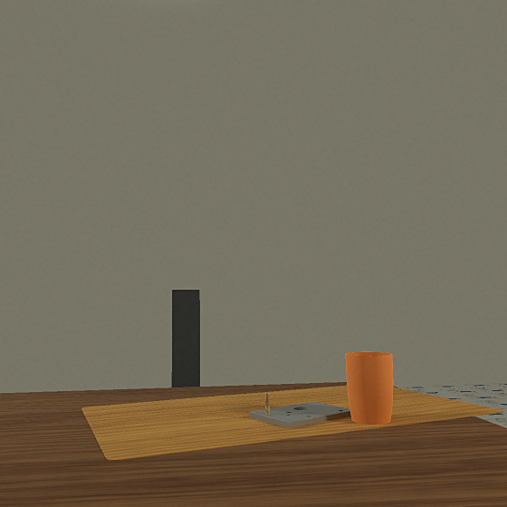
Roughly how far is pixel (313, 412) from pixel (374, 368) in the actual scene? 12.4 centimeters
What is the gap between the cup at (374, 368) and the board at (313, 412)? 1.0 centimeters
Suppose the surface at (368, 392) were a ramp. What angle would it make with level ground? 87°
